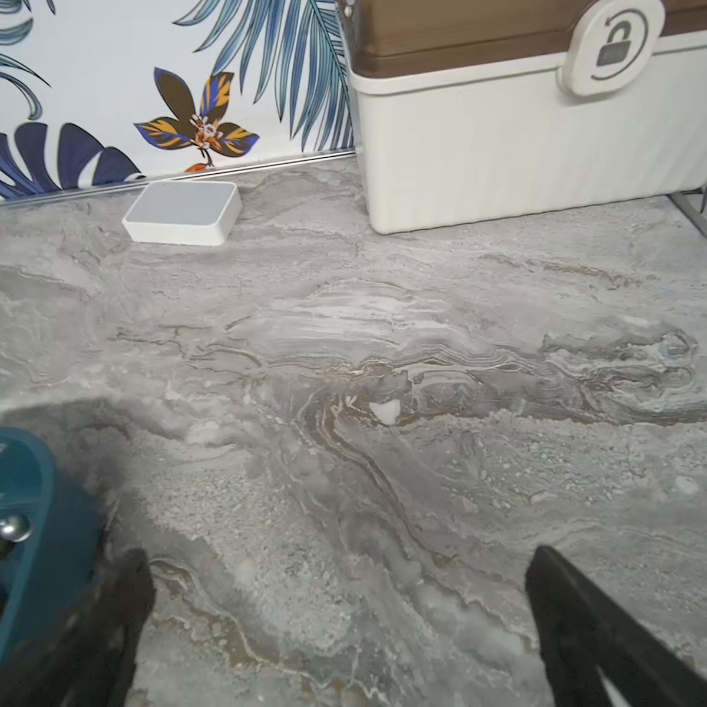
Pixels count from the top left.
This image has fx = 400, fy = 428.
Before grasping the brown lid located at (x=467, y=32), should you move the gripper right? yes
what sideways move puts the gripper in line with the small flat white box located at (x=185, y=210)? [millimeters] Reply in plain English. For the fingers to line up with the small flat white box located at (x=185, y=210), the hand should shift 164mm left.
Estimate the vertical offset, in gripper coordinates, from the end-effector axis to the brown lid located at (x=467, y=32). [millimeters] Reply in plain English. The up/down offset of the brown lid located at (x=467, y=32) from the tool axis, in the end effector's frame, is 143mm up.
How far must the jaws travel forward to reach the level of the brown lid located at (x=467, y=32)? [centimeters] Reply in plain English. Measured along the approach axis, the fingertips are short of the brown lid located at (x=467, y=32) by 25.2cm.
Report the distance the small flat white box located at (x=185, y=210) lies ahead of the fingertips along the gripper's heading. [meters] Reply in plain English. The approach depth from the fingertips to the small flat white box located at (x=185, y=210) is about 0.353m.
